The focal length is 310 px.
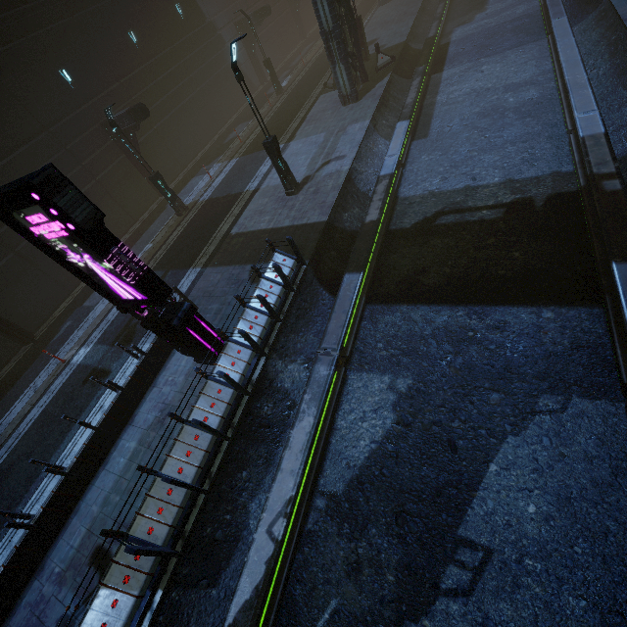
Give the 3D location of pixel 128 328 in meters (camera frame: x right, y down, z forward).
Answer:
(-7.56, 0.62, 12.83)

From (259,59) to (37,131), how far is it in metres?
23.4

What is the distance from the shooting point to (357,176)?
14094 millimetres

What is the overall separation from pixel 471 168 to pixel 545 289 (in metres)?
6.57

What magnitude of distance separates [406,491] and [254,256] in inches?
374

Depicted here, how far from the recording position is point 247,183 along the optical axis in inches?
680

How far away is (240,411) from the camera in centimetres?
816

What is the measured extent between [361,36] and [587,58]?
13872 mm

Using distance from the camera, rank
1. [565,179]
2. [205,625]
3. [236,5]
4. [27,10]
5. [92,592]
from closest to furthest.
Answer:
[205,625] < [92,592] < [565,179] < [27,10] < [236,5]

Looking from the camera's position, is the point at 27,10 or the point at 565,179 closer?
the point at 565,179

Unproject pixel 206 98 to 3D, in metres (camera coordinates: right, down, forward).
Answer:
(-8.61, -17.27, 25.17)

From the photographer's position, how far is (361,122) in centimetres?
1634

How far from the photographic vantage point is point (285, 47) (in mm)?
34781

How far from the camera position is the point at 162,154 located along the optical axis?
22094 mm

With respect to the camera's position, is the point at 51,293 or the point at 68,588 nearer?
the point at 68,588

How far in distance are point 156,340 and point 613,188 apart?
14053 mm

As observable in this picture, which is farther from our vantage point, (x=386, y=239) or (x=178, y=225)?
(x=178, y=225)

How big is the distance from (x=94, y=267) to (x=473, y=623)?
9.88 metres

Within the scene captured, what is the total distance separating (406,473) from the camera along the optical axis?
6.88 m

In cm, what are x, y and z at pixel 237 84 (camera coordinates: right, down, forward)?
(-688, -2074, 2842)

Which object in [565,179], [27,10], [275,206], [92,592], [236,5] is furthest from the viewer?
[236,5]

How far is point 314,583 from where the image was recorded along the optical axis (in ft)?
20.7

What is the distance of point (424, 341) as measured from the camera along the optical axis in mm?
8625
